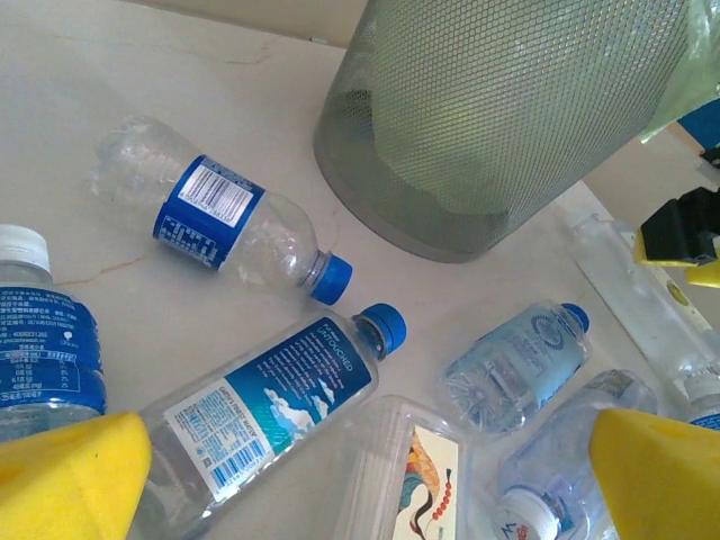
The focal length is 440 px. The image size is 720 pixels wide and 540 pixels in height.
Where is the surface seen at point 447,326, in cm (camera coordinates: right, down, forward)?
(6.8, 4.5, 34.6)

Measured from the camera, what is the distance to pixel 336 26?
1.859ft

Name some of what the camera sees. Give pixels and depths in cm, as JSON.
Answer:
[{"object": "blue-labelled bottle", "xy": [264, 423], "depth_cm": 18.5}]

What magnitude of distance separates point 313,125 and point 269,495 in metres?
0.322

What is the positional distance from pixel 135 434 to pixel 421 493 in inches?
5.42

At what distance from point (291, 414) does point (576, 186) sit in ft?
1.970

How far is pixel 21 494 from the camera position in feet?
0.205

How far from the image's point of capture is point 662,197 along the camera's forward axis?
644 mm

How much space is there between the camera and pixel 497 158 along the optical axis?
29.7cm

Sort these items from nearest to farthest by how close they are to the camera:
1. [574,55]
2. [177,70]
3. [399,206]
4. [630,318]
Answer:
[574,55] → [399,206] → [177,70] → [630,318]

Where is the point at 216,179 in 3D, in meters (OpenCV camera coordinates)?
(-0.079, -0.050, 0.243)

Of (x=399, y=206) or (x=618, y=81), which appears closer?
(x=618, y=81)

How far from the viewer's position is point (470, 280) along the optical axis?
0.395m

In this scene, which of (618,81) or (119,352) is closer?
(119,352)

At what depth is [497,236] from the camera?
388 mm

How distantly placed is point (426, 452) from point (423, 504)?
2.2cm

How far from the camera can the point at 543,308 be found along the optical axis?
323mm

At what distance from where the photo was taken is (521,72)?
0.831 feet
